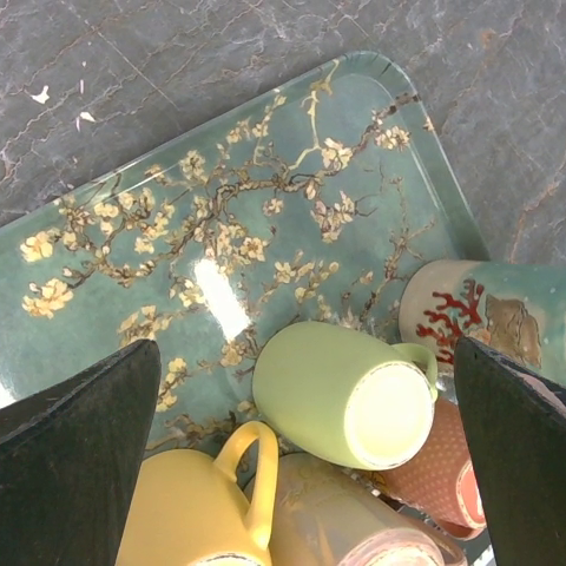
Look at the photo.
Q1. Looking at the picture, is the blossom-patterned tray at column 270, row 224 to the right or to the left of the fingertips?
A: left B: right
A1. A

Q2. Which sideways direction should the gripper take to stay clear of the yellow mug at column 197, row 524?
A: left B: right
A2. B

Q3. As seen in the picture, which way should the gripper move horizontally to close the gap between itself and the green mug at column 346, row 394?
A: right B: left
A3. A

Q4. For reaching the yellow mug at column 197, row 524, does the blossom-patterned tray at column 270, row 224 go up or down in the picture?
A: down B: up
A4. A

Q5. Moving the yellow mug at column 197, row 524 toward the green mug at column 346, row 394: up or down, as seen in the picture?
A: up B: down
A5. A

